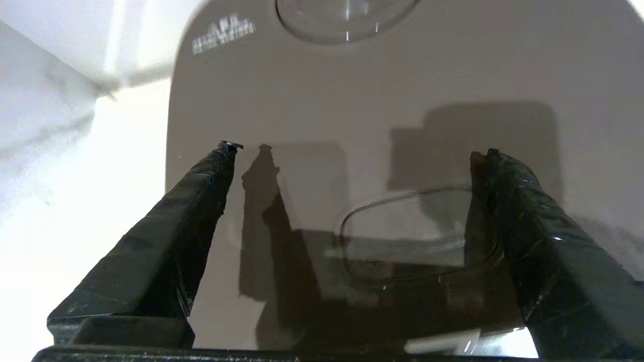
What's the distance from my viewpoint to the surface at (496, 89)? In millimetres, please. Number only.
117
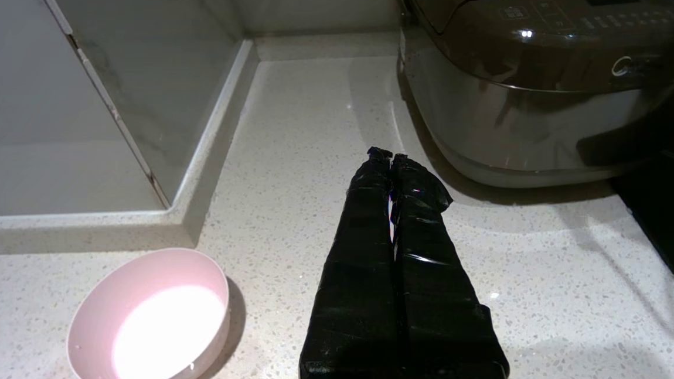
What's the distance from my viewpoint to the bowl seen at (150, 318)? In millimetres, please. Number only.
326
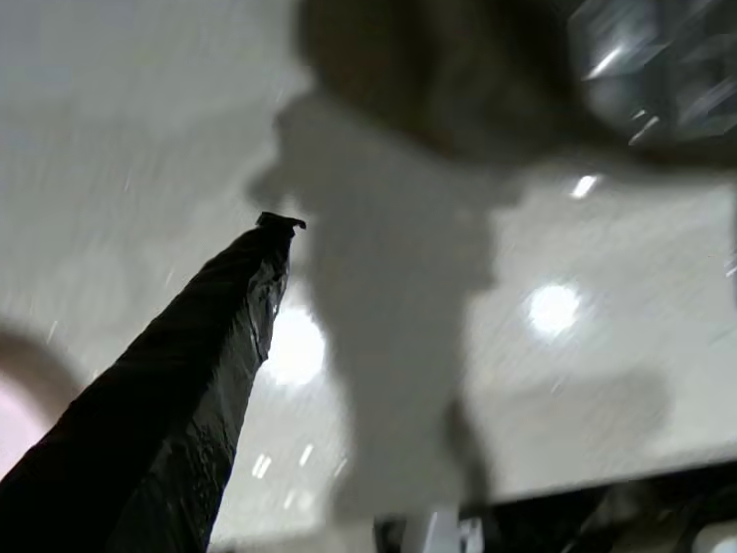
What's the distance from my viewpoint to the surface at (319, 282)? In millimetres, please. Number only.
353
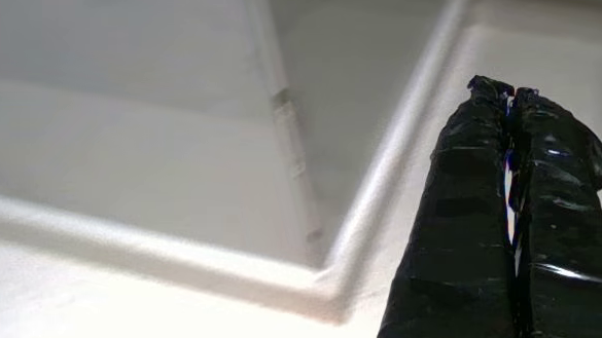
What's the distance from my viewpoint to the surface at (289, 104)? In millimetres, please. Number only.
345
